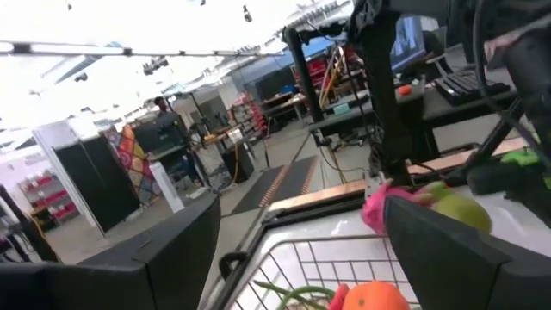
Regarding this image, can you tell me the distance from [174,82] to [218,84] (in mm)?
794

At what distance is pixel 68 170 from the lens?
14.237 feet

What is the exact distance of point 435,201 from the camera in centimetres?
52.4

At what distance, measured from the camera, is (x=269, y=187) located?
3711 mm

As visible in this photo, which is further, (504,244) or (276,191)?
(276,191)

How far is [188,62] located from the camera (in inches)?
201.12

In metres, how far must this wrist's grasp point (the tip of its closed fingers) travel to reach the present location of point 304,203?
0.72

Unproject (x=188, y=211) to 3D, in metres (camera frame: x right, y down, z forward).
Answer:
(-0.028, 0.017, 0.087)

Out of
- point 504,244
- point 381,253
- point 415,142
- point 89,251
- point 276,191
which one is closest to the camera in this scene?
point 504,244

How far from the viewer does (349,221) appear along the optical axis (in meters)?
0.64

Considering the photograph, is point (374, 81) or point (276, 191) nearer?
point (374, 81)

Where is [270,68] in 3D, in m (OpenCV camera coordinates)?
(-0.143, -1.766, 5.524)

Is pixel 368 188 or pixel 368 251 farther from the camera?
pixel 368 188

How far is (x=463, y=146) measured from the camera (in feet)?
5.76

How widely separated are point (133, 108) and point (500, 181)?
18.410 ft

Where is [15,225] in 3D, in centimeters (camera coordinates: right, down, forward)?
(-229.9, 59.1, 241.5)

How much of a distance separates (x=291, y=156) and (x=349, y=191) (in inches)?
151.07

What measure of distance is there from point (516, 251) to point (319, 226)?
629mm

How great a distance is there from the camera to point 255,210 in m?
3.20

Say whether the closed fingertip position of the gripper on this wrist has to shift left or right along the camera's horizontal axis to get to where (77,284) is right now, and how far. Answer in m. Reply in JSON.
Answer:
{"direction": "left", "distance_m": 0.039}

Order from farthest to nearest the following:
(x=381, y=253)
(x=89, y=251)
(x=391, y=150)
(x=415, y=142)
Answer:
(x=89, y=251), (x=415, y=142), (x=391, y=150), (x=381, y=253)

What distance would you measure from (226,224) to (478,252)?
3260 millimetres

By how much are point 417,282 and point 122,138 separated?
222.94 inches

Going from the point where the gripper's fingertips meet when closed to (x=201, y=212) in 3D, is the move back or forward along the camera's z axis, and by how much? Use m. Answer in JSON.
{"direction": "back", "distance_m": 0.022}

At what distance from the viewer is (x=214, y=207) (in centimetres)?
9.6

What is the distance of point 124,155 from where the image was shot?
504.2cm

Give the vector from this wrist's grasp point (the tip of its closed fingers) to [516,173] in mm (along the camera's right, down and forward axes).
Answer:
(204, -5, 138)
